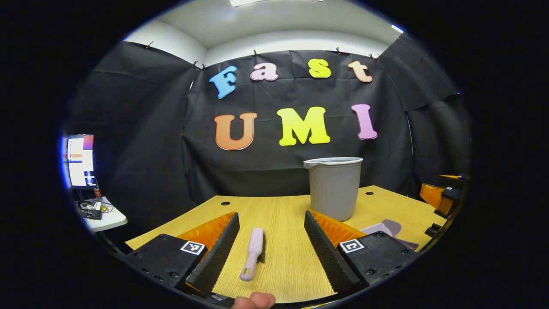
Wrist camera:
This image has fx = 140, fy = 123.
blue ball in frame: No
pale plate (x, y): Can't see any pale plate
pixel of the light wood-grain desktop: (283,206)
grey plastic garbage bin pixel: (334,187)
